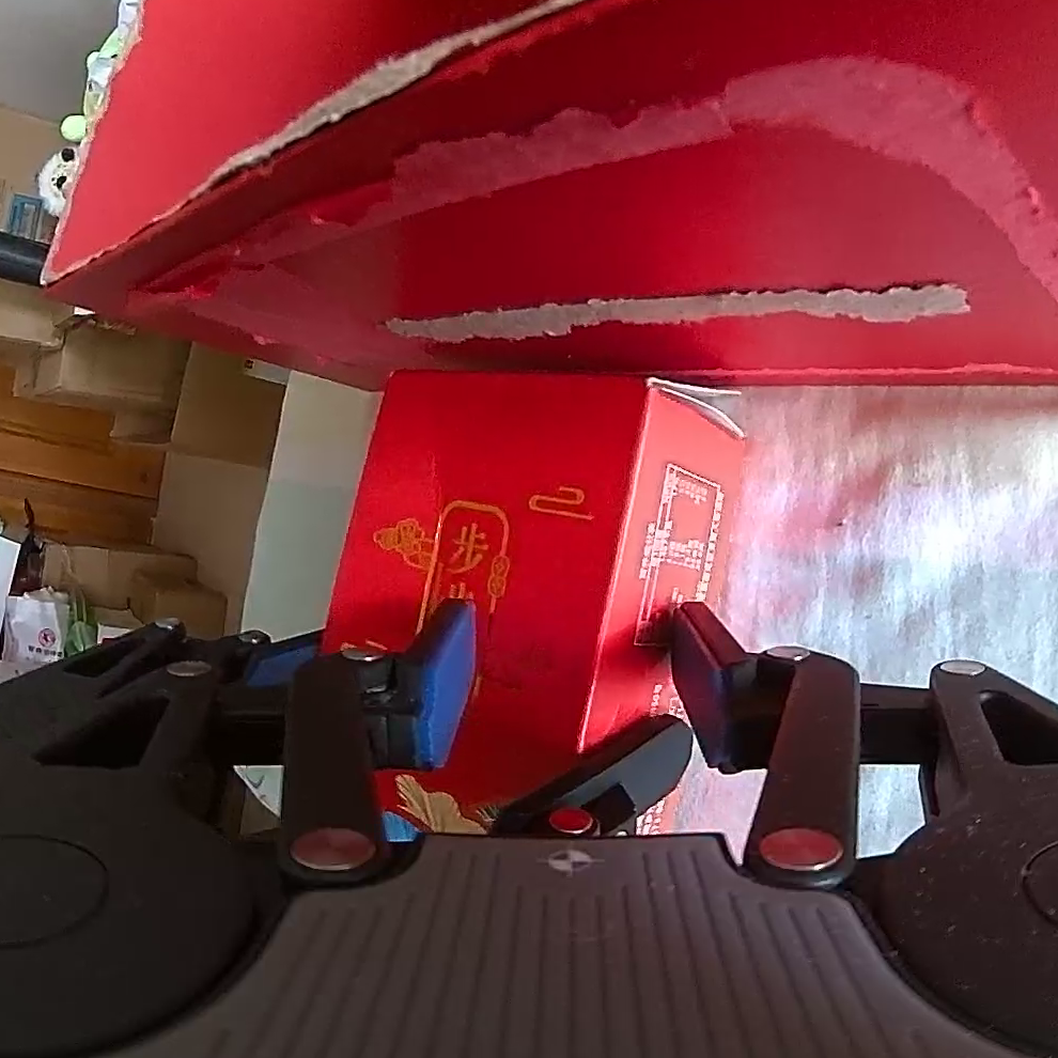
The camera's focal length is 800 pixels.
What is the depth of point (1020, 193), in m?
0.073
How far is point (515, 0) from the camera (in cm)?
28.0
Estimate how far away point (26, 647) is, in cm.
165.3
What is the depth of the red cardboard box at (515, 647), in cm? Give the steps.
Physical size ≈ 8.2 cm
Opposite edges: (489, 810), (561, 375)
Size in the image = √((561 - 489)² + (810 - 375)²) = 441 px
Distance from the camera = focal length · physical size / size in the image = 800 · 8.2 / 441 = 14.9 cm
